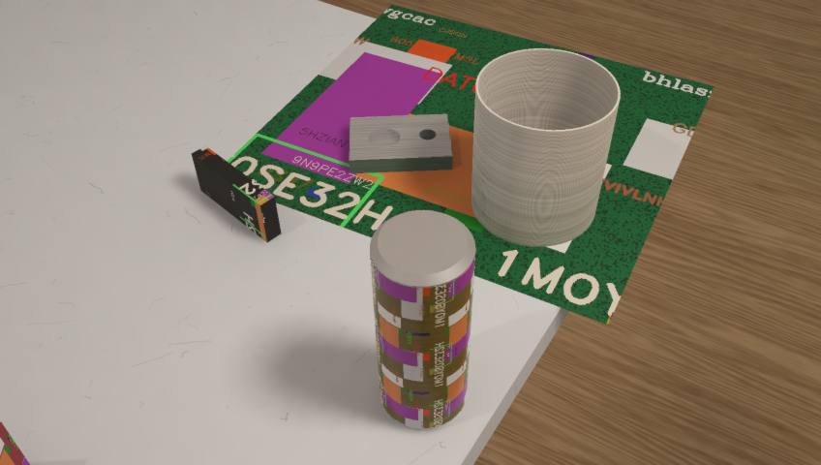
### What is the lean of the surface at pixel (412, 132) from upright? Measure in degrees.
90°.

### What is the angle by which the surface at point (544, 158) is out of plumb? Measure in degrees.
0°.

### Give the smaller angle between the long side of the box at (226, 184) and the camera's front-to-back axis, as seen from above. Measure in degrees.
45°.

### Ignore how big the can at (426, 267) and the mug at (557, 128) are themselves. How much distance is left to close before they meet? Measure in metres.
0.117 m.

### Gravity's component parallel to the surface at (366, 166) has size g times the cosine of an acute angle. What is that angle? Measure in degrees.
0°.

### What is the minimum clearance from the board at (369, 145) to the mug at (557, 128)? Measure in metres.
0.025 m.

